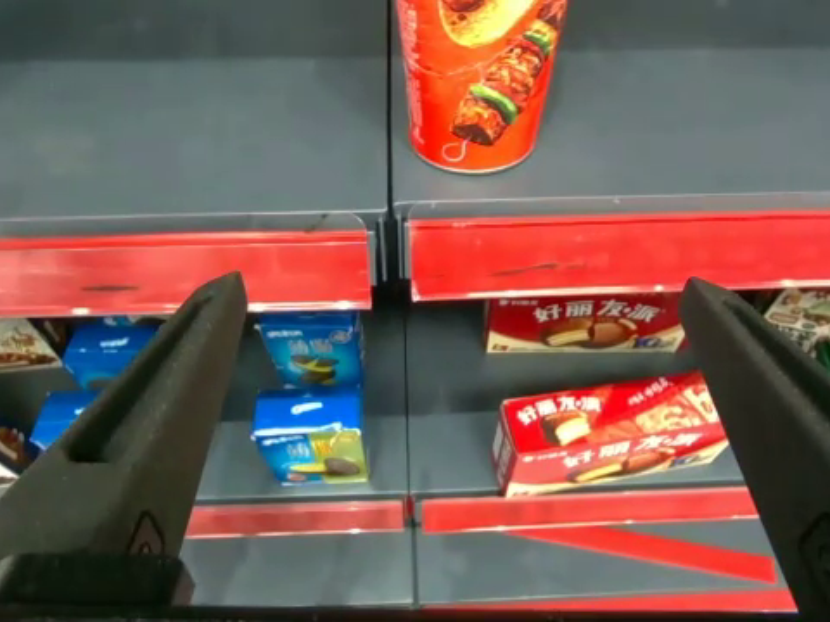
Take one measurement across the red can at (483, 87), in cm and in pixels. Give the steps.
True span ≈ 6.7 cm
Endpoints: (407, 87), (547, 87)
Span in the image = 547 − 407 = 140 px
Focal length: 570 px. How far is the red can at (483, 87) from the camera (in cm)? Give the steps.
Depth = focal length × true span ÷ span in the image = 570 × 6.7 ÷ 140 = 27.3 cm
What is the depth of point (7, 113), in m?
0.319
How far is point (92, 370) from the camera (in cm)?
53.7
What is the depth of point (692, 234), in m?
0.292
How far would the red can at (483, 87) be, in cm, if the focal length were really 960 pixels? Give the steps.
Depth = focal length × true span ÷ span in the image = 960 × 6.7 ÷ 140 = 45.9 cm
